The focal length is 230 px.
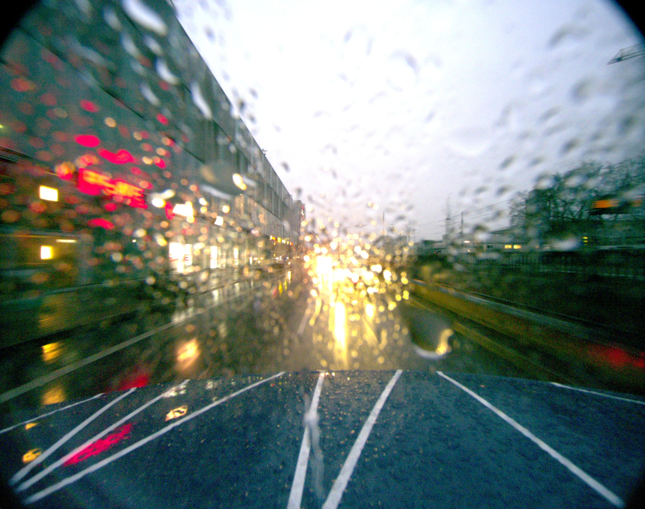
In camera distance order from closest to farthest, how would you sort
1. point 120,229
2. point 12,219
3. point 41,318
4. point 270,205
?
point 12,219 < point 41,318 < point 120,229 < point 270,205

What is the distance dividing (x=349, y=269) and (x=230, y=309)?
548 cm

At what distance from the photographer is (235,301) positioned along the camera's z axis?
8.89 meters

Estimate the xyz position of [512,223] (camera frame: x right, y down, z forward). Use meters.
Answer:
(43.69, -7.76, 52.37)

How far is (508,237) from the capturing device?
65.1m

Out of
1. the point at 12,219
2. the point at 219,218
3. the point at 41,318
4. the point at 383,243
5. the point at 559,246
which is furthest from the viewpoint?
the point at 559,246

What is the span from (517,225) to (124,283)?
217ft

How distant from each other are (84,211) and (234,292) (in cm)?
798

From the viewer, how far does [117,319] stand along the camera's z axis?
6.14m

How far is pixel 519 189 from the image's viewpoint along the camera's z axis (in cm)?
4944

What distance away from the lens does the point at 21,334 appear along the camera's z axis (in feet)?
16.1

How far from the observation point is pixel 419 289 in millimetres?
7202

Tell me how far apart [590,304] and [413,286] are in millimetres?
5631

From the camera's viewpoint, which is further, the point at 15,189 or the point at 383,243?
the point at 383,243

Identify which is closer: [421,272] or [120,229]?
[421,272]

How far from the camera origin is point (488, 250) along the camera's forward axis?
216 ft

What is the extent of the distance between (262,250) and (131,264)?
75.0ft

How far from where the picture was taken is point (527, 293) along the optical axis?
9.88 meters

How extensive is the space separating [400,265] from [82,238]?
1353 cm

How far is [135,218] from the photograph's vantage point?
12.1m

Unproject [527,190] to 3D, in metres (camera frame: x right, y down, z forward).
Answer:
(43.15, -14.06, 47.99)

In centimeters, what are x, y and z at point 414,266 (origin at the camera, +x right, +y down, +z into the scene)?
(324, 33, 806)

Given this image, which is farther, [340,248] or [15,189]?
[340,248]
